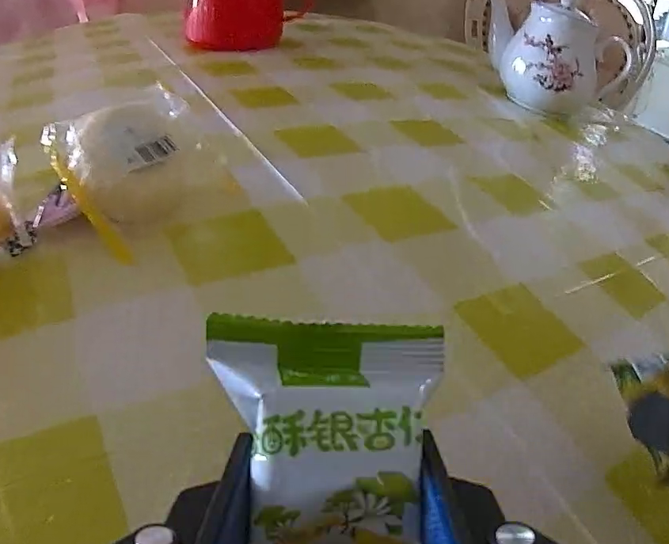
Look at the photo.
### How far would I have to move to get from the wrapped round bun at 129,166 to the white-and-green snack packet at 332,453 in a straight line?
Approximately 19.2 centimeters.

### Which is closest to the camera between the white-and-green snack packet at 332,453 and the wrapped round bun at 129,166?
The white-and-green snack packet is in front.

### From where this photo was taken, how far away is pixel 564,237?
Approximately 31.7 centimeters.

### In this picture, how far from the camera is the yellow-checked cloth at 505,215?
It's roughly 32.7 centimeters from the lens.

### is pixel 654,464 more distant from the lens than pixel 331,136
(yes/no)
No

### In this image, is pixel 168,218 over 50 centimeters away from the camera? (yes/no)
No

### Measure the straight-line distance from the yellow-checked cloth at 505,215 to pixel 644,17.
Somewhere around 115.8 centimeters.

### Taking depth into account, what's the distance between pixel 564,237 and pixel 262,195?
I get 20.7 centimeters.

